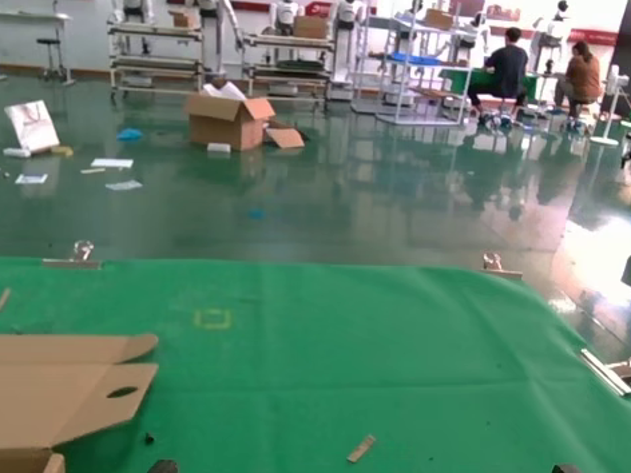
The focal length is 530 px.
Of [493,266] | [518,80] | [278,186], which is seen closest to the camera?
[493,266]

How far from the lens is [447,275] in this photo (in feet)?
2.47

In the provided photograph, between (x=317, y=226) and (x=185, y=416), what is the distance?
103.92 inches

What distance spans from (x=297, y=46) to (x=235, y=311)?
596.6 cm

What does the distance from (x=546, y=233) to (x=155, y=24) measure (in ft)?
15.89

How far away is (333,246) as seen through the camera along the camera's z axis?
283.5cm

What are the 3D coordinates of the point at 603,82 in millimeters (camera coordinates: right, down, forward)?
(3555, -1907, 6354)

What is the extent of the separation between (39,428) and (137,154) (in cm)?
394.0

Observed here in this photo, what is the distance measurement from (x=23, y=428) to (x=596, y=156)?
6120 mm

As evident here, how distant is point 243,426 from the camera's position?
1.455ft

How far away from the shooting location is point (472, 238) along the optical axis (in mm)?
3130

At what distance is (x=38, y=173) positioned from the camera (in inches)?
136.43

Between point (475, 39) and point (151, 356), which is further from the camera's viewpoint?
point (475, 39)

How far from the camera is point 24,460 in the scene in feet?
1.10

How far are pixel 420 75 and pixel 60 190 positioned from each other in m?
4.25

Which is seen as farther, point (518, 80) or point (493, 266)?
point (518, 80)

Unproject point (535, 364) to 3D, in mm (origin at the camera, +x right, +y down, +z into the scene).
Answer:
(240, 139, 558)

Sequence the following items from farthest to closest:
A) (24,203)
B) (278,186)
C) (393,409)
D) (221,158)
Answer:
(221,158) → (278,186) → (24,203) → (393,409)

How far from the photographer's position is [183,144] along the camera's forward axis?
444.0 centimetres

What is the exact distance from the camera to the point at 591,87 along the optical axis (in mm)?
5990

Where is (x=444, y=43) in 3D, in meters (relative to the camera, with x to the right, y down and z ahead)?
(1.489, -2.225, 6.035)

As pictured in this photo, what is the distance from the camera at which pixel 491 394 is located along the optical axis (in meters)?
0.50

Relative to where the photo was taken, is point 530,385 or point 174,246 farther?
point 174,246
